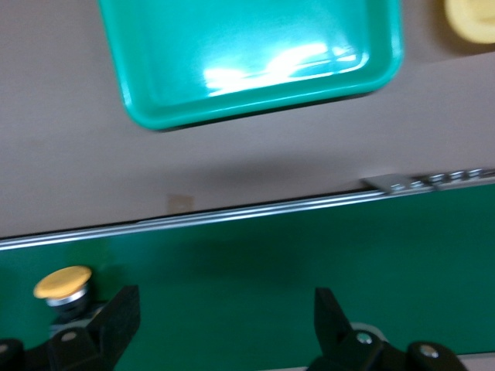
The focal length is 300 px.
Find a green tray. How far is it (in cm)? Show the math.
Location: (196, 61)
Edge pixels: (114, 64), (399, 64)
Apparent size = 399 − 114 = 285 px
True size ≈ 25.2 cm
Depth = focal length × true size / apparent size = 300 × 25.2 / 285 = 26.5 cm
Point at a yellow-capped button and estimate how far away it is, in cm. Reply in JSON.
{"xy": [64, 282], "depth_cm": 24.5}
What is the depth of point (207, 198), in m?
0.316
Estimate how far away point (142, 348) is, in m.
0.276
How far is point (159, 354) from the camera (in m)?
0.276
